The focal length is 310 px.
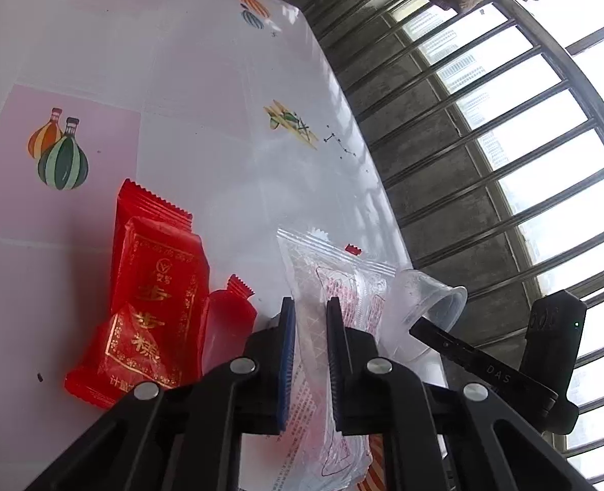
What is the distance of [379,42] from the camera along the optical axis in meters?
1.061

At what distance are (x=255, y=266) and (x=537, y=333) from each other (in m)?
0.249

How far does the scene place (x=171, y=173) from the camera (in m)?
0.177

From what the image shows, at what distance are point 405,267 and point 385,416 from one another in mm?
306

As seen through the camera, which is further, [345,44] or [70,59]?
[345,44]

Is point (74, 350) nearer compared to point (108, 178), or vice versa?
point (74, 350)

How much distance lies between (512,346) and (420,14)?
1256mm

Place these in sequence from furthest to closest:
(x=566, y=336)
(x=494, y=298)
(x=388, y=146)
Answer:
(x=388, y=146), (x=494, y=298), (x=566, y=336)

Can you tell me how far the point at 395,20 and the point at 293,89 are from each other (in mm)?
1103

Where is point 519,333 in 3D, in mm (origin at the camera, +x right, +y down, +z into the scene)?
(648, 273, 745)

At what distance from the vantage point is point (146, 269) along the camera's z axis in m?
0.117

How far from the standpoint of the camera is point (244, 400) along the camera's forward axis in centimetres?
7.1

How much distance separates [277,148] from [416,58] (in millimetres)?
1017

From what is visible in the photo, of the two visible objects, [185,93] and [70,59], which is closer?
[70,59]

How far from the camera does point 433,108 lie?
89.0cm

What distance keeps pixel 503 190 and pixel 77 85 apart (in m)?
0.958

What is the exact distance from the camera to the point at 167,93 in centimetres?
19.4

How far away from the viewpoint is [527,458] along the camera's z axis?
42 millimetres

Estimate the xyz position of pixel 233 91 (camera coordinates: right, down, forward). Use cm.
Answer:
(-6.2, -13.7, 25.1)

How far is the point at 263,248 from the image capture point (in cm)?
20.9

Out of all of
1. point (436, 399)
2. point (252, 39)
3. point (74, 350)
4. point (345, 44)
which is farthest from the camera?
point (345, 44)

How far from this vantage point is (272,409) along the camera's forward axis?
0.221ft

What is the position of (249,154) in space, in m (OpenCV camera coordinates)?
(-0.042, -0.070, 0.235)
